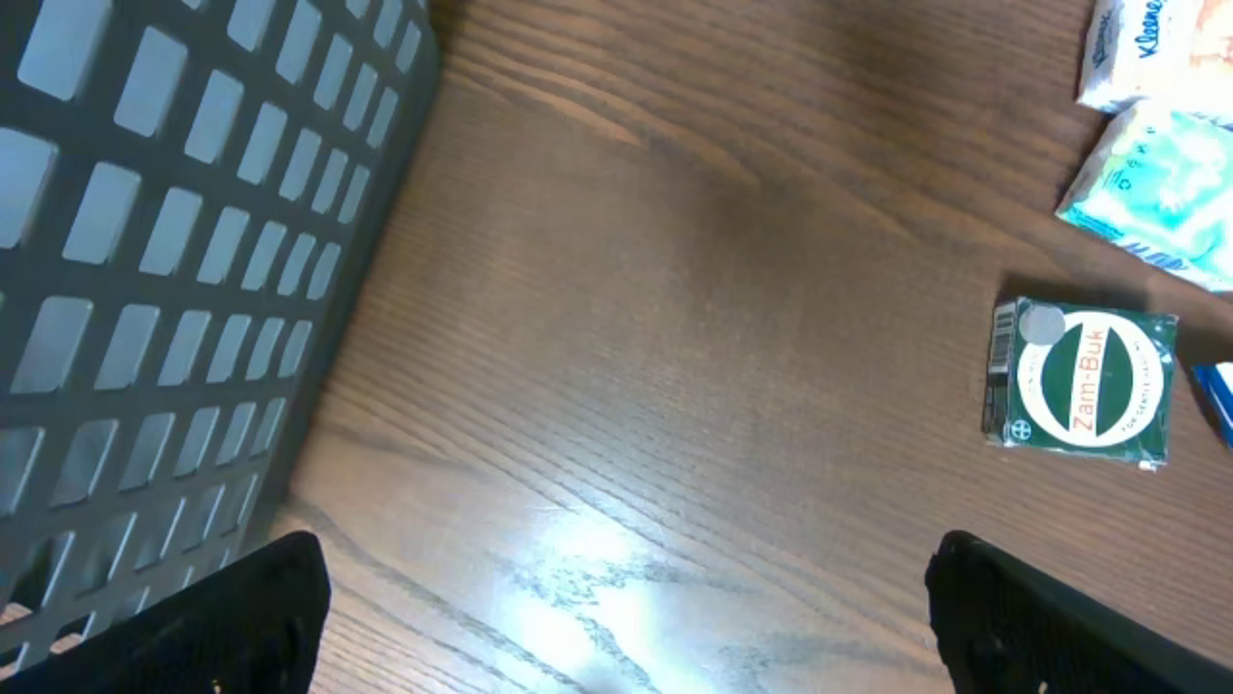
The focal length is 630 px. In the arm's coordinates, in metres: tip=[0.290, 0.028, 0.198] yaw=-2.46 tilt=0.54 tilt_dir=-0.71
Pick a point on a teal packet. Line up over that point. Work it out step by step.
Teal packet: at (1149, 195)
Spot straight below the gripper: (663, 452)
Error right in the image ~ 0.198 m
Error up in the image ~ 0.111 m
Image right, in the arm's axes = (cos(yaw), sin(yaw)) = (cos(-2.46), sin(-2.46)) = (-0.777, -0.630)
Image up, in the arm's axes = (-sin(yaw), cos(yaw)) = (0.630, -0.777)
Move = error right * image right + error up * image up = 0.198 * (-0.777, -0.630) + 0.111 * (0.630, -0.777) = (-0.084, -0.211) m
Goal = tip + move = (0.290, 0.028) + (-0.084, -0.211) = (0.206, -0.183) m
Distance to move = sqrt((-0.084)**2 + (-0.211)**2) = 0.227 m
Lined up to begin with (within 0.02 m)? 0.227 >= 0.02, so no
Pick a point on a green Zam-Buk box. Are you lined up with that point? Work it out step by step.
Green Zam-Buk box: at (1081, 359)
Spot straight below the gripper: (663, 452)
Error right in the image ~ 0.173 m
Error up in the image ~ 0.044 m
Image right, in the arm's axes = (cos(yaw), sin(yaw)) = (cos(-2.46), sin(-2.46)) = (-0.777, -0.630)
Image up, in the arm's axes = (-sin(yaw), cos(yaw)) = (0.630, -0.777)
Move = error right * image right + error up * image up = 0.173 * (-0.777, -0.630) + 0.044 * (0.630, -0.777) = (-0.107, -0.143) m
Goal = tip + move = (0.290, 0.028) + (-0.107, -0.143) = (0.183, -0.115) m
Distance to move = sqrt((-0.107)**2 + (-0.143)**2) = 0.179 m
Lined up (within 0.02 m)? 0.179 >= 0.02, so no
